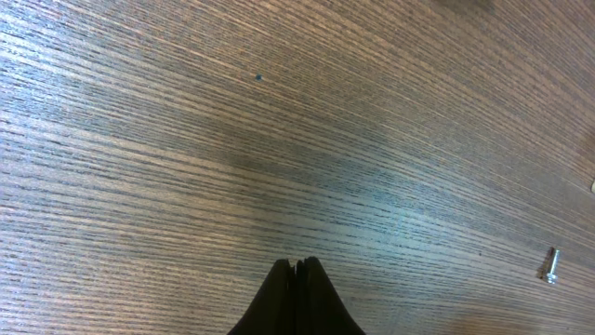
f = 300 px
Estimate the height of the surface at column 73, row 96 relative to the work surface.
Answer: 0.000 m
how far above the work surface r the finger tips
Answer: 0.029 m
